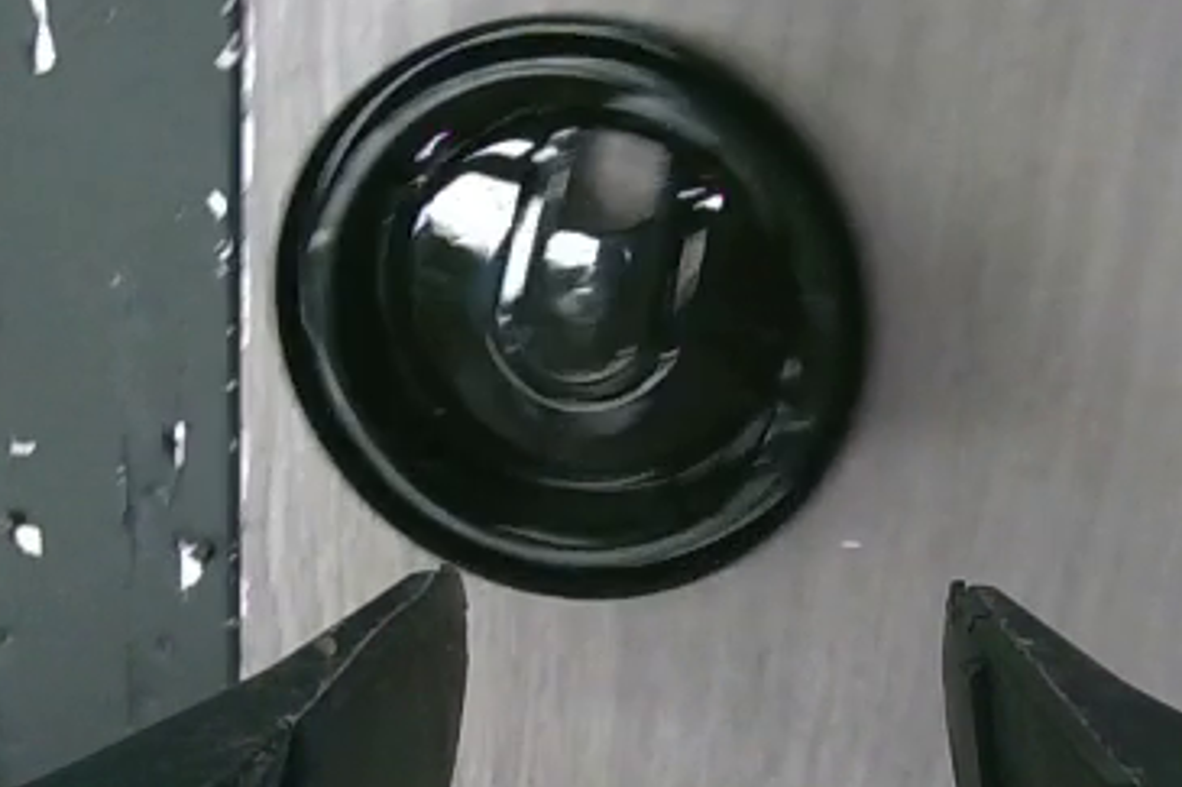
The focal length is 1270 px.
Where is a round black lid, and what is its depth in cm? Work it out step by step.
Position in the image: (571, 283)
Endpoints: (359, 93), (783, 517)
Size in the image = √((783 - 359)² + (517 - 93)²) = 600 px
Physical size ≈ 9.6 cm
Distance = focal length × physical size / size in the image = 1270 × 9.6 / 600 = 20.3 cm
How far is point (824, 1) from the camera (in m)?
0.19
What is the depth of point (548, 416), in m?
0.21
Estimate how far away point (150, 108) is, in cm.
20.1
